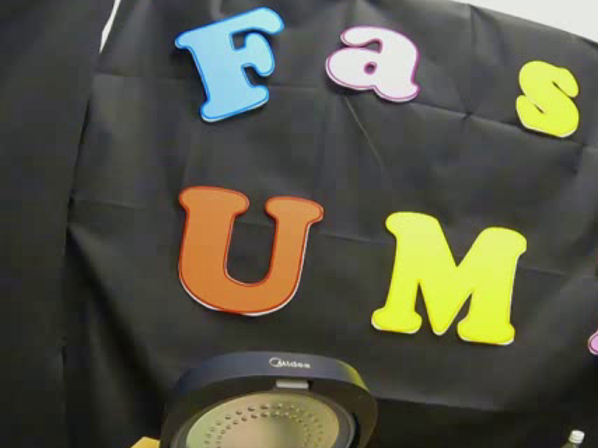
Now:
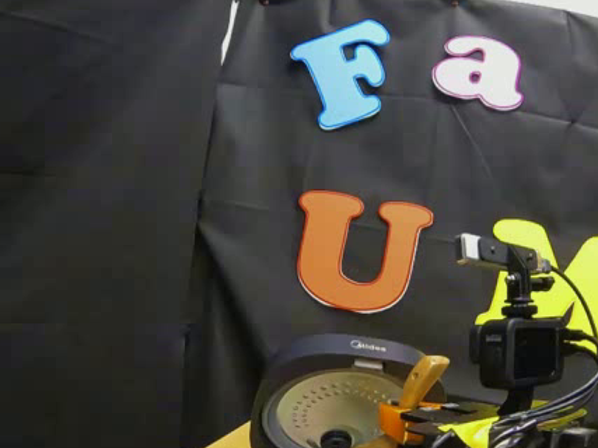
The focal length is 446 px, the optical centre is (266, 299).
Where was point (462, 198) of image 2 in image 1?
[353, 191]
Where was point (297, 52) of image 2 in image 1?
[183, 40]
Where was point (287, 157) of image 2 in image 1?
[166, 151]
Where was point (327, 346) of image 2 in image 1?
[245, 367]
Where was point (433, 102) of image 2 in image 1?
[324, 93]
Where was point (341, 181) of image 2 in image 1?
[224, 176]
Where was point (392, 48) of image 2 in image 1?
[285, 37]
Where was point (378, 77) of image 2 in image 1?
[268, 67]
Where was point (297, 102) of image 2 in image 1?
[178, 93]
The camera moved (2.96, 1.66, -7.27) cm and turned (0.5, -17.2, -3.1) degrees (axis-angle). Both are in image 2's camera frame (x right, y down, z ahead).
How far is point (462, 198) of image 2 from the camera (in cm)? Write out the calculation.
In image 1: (353, 191)
Lens distortion: too large to triangulate
Estimated depth ≈ 90.8 cm
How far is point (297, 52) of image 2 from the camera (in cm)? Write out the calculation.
In image 1: (183, 40)
Lens distortion: too large to triangulate
Estimated depth ≈ 100.9 cm
